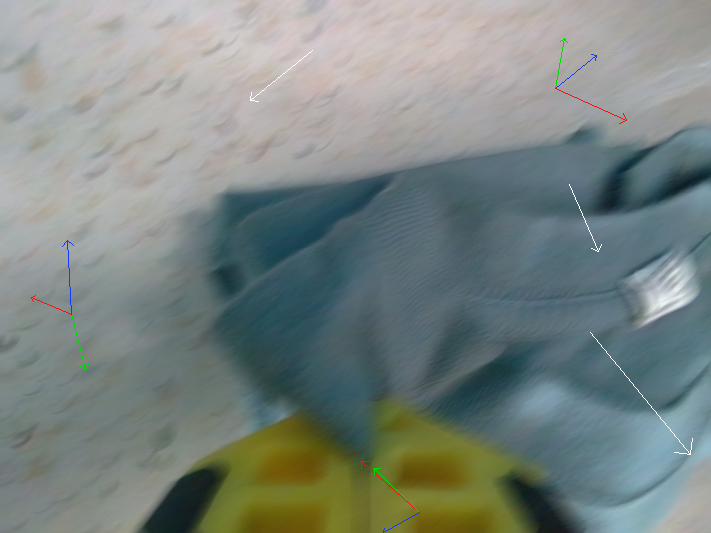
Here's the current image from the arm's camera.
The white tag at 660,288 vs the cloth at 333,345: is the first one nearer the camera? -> No.
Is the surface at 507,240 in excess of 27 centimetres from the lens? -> No.
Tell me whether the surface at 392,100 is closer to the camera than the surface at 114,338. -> No.
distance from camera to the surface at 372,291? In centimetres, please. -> The distance between the lens and the surface at 372,291 is 8.7 centimetres.
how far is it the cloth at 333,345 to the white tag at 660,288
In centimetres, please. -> Taking depth into account, the cloth at 333,345 and the white tag at 660,288 are 10.6 centimetres apart.
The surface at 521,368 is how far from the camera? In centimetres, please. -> The picture puts the surface at 521,368 at a depth of 10.9 centimetres.
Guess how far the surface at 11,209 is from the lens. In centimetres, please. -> The distance between the lens and the surface at 11,209 is 9.5 centimetres.
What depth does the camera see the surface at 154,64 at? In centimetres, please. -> In camera coordinates, the surface at 154,64 has a depth of 11.4 centimetres.
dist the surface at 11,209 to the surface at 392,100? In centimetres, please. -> The vector from the surface at 11,209 to the surface at 392,100 has a length of 12.2 centimetres.
